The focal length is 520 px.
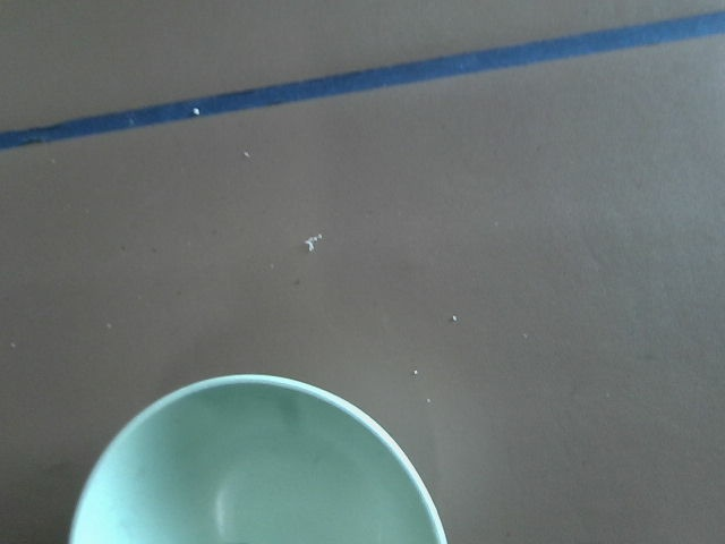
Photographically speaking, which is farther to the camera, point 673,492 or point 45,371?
point 45,371

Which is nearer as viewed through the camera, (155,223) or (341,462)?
(341,462)

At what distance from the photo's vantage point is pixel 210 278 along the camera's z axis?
286mm

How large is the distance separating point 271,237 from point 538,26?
17.7 centimetres

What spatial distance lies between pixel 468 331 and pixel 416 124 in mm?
111

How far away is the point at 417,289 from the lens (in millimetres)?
265

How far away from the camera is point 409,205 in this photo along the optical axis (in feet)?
0.89

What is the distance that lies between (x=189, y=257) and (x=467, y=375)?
6.37 inches

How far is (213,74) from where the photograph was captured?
30.0 cm

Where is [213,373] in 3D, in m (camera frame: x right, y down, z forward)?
(-0.080, 0.055, 0.280)

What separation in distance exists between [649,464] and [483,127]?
178mm

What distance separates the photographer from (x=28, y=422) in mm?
296

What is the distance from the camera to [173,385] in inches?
11.14

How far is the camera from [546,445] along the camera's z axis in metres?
0.25

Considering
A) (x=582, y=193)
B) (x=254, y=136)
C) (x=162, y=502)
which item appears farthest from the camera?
(x=254, y=136)

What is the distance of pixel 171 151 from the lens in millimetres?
300

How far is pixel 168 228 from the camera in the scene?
29.4 centimetres

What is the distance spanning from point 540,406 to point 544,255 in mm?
72

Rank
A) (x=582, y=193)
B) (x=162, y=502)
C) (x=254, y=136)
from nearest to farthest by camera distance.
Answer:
(x=162, y=502)
(x=582, y=193)
(x=254, y=136)

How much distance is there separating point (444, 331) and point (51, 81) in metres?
0.28

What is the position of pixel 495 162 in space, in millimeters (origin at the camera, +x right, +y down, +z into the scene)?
(67, -55, 265)

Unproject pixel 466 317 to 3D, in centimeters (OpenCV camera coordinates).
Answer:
(5.1, 2.4, 25.9)

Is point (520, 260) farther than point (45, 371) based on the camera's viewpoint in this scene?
No
